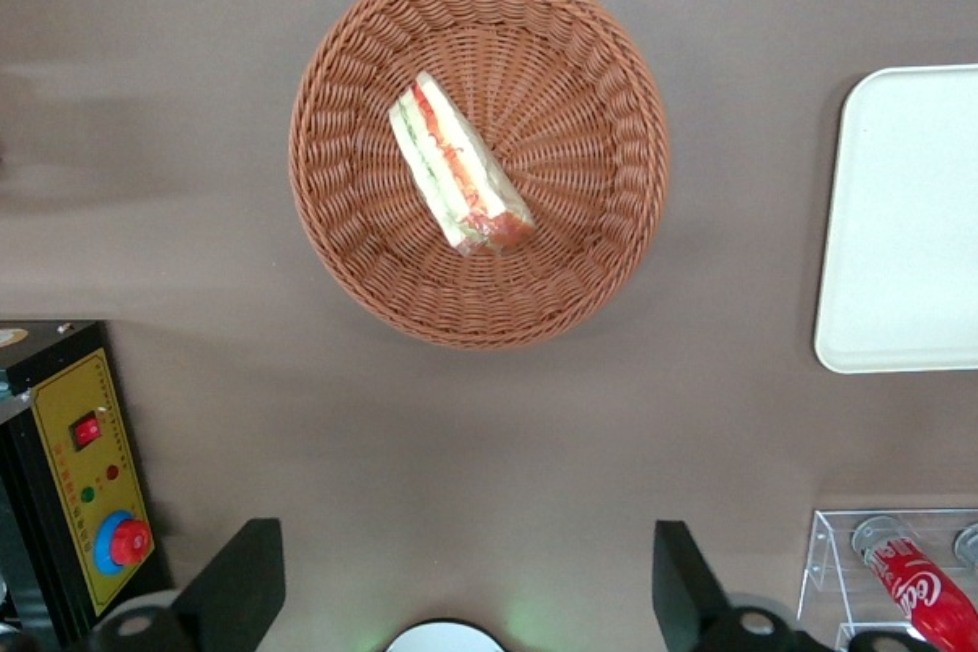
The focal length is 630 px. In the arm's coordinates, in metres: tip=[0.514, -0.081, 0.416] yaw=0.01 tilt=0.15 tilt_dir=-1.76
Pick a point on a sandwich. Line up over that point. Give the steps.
Sandwich: pixel (458, 166)
Spot straight below the gripper: (516, 245)
Error right in the picture: about -0.037 m
Error up in the picture: about 0.071 m
Picture right, in the arm's axes = (cos(yaw), sin(yaw)) = (cos(0.01), sin(0.01)) = (1.000, 0.010)
Picture up, in the arm's axes = (-sin(yaw), cos(yaw)) = (-0.010, 1.000)
Move = error right * picture right + error up * picture up = -0.037 * (1.000, 0.010) + 0.071 * (-0.010, 1.000) = (-0.038, 0.071) m
Goal = tip + move = (0.514, -0.081) + (-0.038, 0.071) = (0.476, -0.010) m
Distance to move = sqrt((-0.038)^2 + 0.071^2) = 0.081 m
Lined up before moving (within 0.02 m)? 0.081 >= 0.02, so no
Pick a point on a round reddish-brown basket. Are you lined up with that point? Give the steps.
Round reddish-brown basket: pixel (338, 224)
Spot straight below the gripper: (516, 245)
Error right in the picture: about -0.147 m
Error up in the picture: about 0.021 m
Picture right, in the arm's axes = (cos(yaw), sin(yaw)) = (cos(0.01), sin(0.01)) = (1.000, 0.010)
Picture up, in the arm's axes = (-sin(yaw), cos(yaw)) = (-0.010, 1.000)
Move = error right * picture right + error up * picture up = -0.147 * (1.000, 0.010) + 0.021 * (-0.010, 1.000) = (-0.147, 0.020) m
Goal = tip + move = (0.514, -0.081) + (-0.147, 0.020) = (0.367, -0.061) m
Distance to move = sqrt((-0.147)^2 + 0.020^2) = 0.148 m
Lined up (within 0.02 m)? 0.148 >= 0.02, so no
